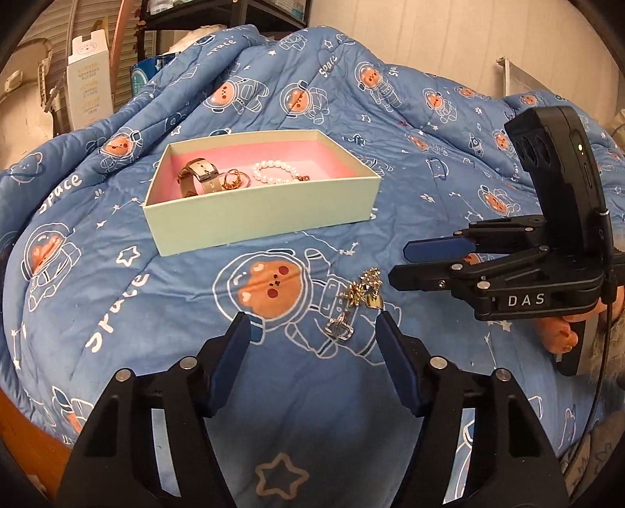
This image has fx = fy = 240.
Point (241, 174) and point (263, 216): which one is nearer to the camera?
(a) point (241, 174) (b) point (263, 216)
(b) point (263, 216)

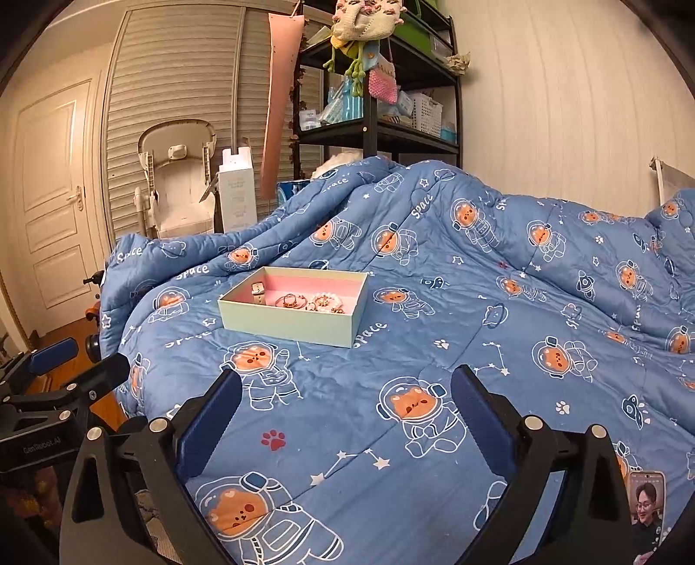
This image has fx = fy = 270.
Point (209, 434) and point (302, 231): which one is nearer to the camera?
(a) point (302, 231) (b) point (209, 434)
(b) point (209, 434)

